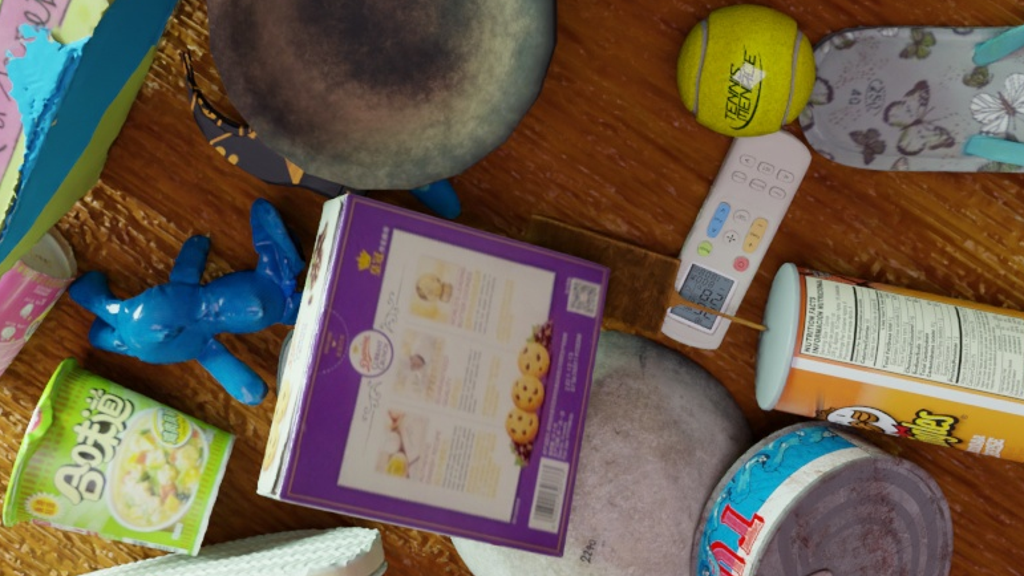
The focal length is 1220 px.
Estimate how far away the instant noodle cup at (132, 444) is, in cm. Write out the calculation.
Edges: (22, 438), (215, 501)
Actual size across the view: about 11.6 cm
Apparent size = sqrt((215 - 22)^2 + (501 - 438)^2) = 203 px
Distance from the camera = focal length * actual size / apparent size = 1220 * 11.6 / 203 = 69.7 cm
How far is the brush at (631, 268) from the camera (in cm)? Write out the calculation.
Edges: (530, 220), (765, 328)
Actual size across the view: about 13.6 cm
Apparent size = sqrt((765 - 530)^2 + (328 - 220)^2) = 259 px
Distance from the camera = focal length * actual size / apparent size = 1220 * 13.6 / 259 = 64.1 cm
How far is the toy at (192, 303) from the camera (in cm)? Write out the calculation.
Edges: (89, 342), (300, 254)
Actual size across the view: about 12.7 cm
Apparent size = sqrt((300 - 89)^2 + (342 - 254)^2) = 229 px
Distance from the camera = focal length * actual size / apparent size = 1220 * 12.7 / 229 = 67.7 cm
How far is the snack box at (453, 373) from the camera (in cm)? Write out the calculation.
Edges: (467, 226), (405, 527)
Actual size across the view: about 14.8 cm
Apparent size = sqrt((467 - 405)^2 + (527 - 226)^2) = 307 px
Distance from the camera = focal length * actual size / apparent size = 1220 * 14.8 / 307 = 58.8 cm
